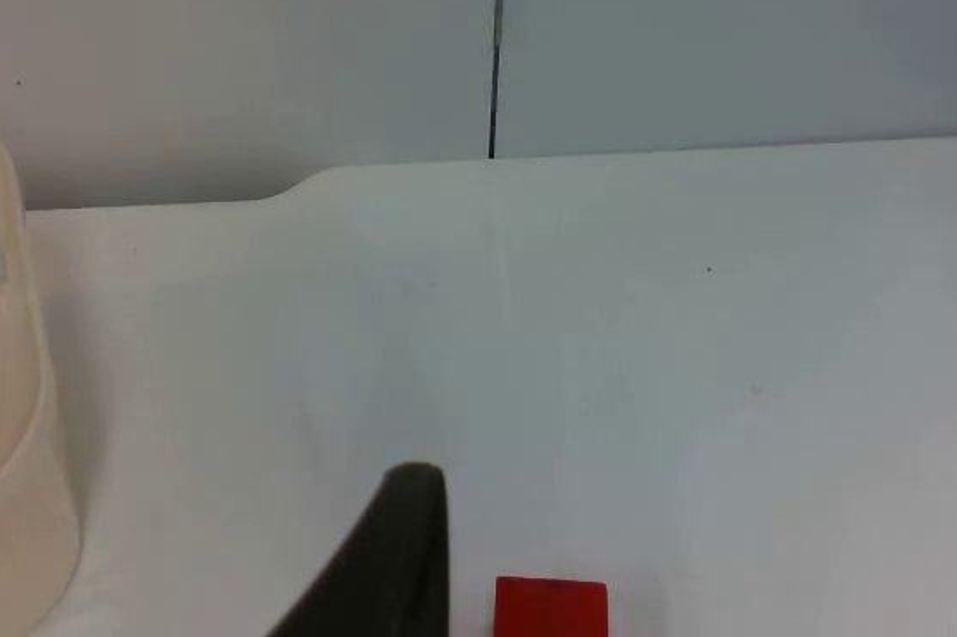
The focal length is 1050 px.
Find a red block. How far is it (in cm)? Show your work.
Location: (551, 610)
Endpoints: (494, 606), (608, 606)
Span in pixels = 608 - 494 = 114 px
Real span ~ 4.9 cm
Depth = focal length * real span / span in pixels = 1050 * 4.9 / 114 = 45.1 cm
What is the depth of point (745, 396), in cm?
59.2
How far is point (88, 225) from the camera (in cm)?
66.2
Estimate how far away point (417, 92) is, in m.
0.66
